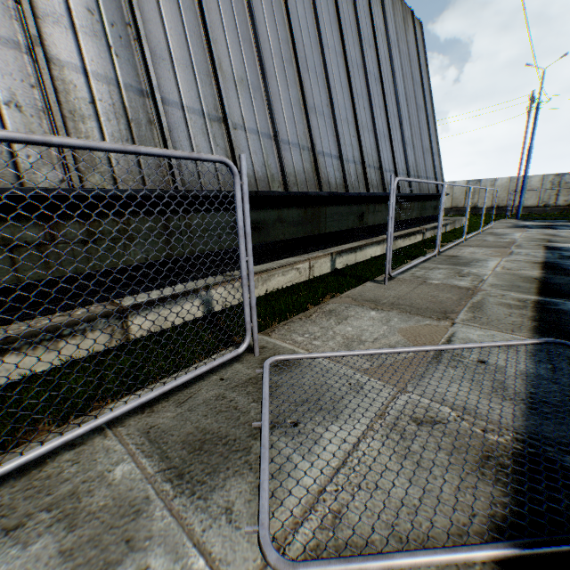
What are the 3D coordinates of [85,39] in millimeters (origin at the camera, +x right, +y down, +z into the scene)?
(-2873, -3541, 4113)

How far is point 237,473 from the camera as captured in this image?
1.91m

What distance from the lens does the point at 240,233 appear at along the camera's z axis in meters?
2.93

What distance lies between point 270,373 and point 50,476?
1.82 meters

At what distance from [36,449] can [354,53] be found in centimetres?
1312

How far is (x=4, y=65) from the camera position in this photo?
3465mm

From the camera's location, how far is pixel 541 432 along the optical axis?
212cm

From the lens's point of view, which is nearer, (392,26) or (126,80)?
(126,80)

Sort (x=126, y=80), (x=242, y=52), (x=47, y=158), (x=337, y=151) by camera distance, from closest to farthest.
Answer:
(x=47, y=158) < (x=126, y=80) < (x=242, y=52) < (x=337, y=151)

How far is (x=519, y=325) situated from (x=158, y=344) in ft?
16.4

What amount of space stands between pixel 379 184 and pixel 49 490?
457 inches

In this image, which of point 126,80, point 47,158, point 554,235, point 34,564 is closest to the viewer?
point 34,564

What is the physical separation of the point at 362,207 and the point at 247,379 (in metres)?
8.44

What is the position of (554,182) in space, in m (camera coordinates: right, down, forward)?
(24.64, -9.41, 26.06)

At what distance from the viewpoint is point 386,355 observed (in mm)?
3299

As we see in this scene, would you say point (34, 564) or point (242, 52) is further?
point (242, 52)

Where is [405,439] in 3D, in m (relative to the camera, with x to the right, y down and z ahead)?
(0.90, 1.16, 2.13)

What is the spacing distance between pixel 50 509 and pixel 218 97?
21.4ft

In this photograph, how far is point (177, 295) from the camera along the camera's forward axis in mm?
4355

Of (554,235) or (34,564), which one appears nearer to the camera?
(34,564)

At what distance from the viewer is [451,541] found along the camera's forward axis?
148 cm

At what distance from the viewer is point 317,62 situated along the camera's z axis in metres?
8.39

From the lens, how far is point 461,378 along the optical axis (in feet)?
9.11
